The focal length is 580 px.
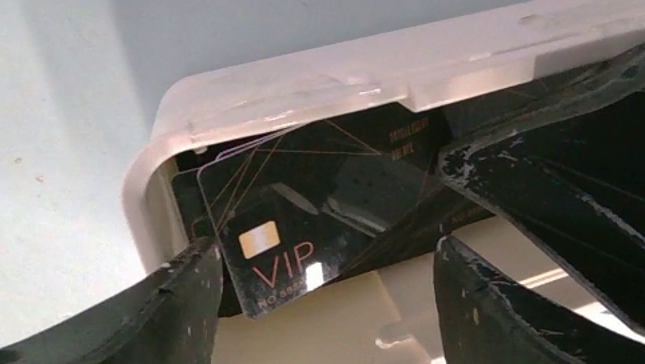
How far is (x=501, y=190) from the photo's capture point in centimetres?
16.1

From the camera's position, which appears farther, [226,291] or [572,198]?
[226,291]

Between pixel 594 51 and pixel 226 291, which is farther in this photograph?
pixel 226 291

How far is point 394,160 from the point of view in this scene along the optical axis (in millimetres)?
176

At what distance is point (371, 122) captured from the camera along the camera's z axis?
0.168m

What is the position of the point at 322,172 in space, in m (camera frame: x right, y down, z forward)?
(0.000, -0.003, 0.166)

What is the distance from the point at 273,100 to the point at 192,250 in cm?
4.1

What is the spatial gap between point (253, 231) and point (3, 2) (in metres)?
0.091

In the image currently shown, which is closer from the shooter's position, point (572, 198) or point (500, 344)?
point (500, 344)

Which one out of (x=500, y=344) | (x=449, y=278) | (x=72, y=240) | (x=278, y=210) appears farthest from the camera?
(x=72, y=240)

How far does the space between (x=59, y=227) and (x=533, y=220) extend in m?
0.146

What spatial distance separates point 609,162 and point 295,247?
87mm

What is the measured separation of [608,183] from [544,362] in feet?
0.239

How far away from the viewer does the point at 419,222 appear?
195mm

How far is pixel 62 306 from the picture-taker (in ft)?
0.655

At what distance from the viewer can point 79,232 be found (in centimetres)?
18.9

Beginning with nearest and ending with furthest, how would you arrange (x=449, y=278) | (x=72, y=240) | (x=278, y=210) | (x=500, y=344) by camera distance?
(x=500, y=344) → (x=449, y=278) → (x=278, y=210) → (x=72, y=240)

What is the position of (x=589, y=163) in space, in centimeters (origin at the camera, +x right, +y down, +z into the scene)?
(6.2, -0.4, 13.2)

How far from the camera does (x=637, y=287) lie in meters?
0.134

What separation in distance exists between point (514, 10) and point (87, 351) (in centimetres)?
17.5

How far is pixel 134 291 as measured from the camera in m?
0.106

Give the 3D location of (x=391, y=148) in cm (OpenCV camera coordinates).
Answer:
(2.1, -1.0, 17.4)

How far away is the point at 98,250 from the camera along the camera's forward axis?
194 mm
